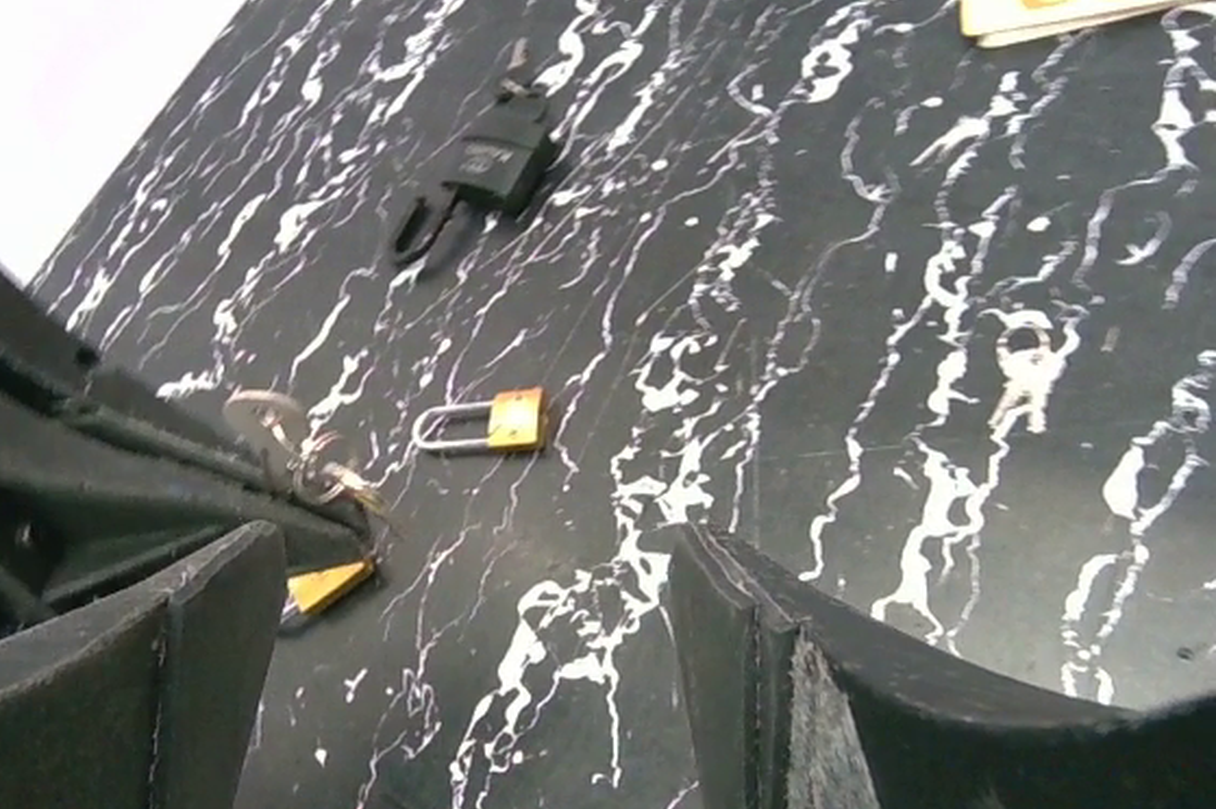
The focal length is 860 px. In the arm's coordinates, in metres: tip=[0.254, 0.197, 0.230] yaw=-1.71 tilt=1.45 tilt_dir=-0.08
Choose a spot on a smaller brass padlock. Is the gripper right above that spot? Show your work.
Smaller brass padlock: pixel (512, 416)
Spot straight below the gripper: (741, 760)
Error right in the image ≈ -0.082 m
Error up in the image ≈ 0.164 m
Image right, in the arm's axes = (cos(yaw), sin(yaw)) = (cos(-1.71), sin(-1.71)) = (-0.139, -0.990)
Image up, in the arm's axes = (-sin(yaw), cos(yaw)) = (0.990, -0.139)
Move = error right * image right + error up * image up = -0.082 * (-0.139, -0.990) + 0.164 * (0.990, -0.139) = (0.174, 0.058) m
New position = tip + move = (0.254, 0.197) + (0.174, 0.058) = (0.428, 0.255) m
Distance to move = sqrt(0.174^2 + 0.058^2) = 0.183 m
Lined up (within 0.02 m)? 0.183 >= 0.02, so no
